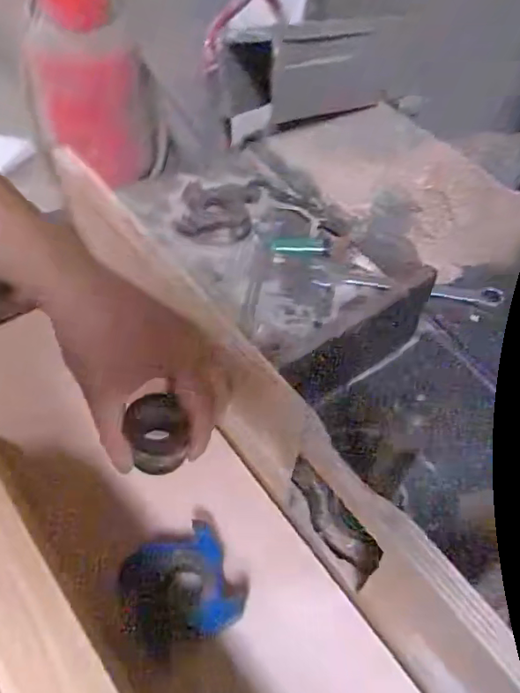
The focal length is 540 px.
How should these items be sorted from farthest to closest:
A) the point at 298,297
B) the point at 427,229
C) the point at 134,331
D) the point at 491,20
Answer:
the point at 491,20
the point at 427,229
the point at 298,297
the point at 134,331

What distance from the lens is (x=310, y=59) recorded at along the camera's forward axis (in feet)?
2.65

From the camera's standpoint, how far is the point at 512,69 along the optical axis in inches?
33.27

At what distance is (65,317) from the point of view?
36.6cm

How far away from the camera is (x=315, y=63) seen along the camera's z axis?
82.4cm

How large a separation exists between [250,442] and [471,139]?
77.6 cm

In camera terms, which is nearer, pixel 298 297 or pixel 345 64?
pixel 298 297

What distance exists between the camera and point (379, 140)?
2.680ft

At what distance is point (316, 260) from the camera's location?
0.66 meters

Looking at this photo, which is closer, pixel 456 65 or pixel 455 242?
pixel 455 242

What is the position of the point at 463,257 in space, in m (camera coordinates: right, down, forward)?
(0.249, -0.108, 0.667)

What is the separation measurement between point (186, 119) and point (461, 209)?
1.40m

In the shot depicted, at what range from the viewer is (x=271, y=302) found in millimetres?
620

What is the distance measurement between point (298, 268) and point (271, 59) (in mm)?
381

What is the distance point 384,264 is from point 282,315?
5.79 inches

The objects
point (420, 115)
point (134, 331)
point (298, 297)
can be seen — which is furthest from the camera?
point (420, 115)

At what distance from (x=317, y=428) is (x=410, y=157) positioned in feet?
1.74

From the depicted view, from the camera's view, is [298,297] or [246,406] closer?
[246,406]

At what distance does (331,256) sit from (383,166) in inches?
7.86

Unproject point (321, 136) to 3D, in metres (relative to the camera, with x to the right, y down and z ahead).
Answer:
(0.091, -0.313, 0.812)

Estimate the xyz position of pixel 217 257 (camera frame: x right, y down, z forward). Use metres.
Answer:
(-0.052, -0.107, 0.656)

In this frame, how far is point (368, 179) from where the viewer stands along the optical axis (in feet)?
2.53

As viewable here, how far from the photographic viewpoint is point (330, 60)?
0.82 meters
